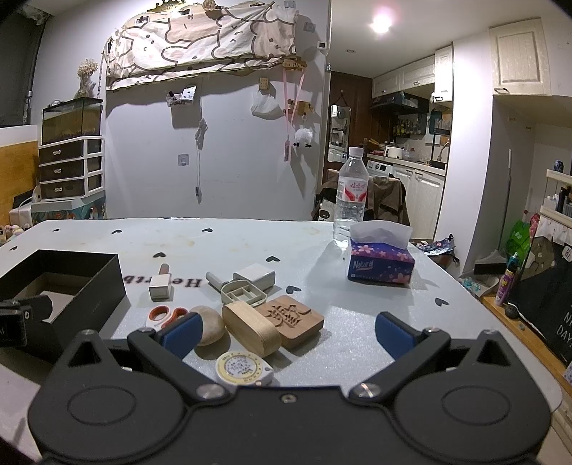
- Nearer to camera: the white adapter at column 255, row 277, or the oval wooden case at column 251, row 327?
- The oval wooden case
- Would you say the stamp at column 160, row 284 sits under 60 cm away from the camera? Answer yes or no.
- Yes
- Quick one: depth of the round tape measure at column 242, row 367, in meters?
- ~0.235 m
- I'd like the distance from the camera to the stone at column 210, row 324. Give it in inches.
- ~11.1 in
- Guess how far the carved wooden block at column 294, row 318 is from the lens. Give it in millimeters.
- ~314 mm
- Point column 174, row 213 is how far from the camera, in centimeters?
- ~127.2 cm
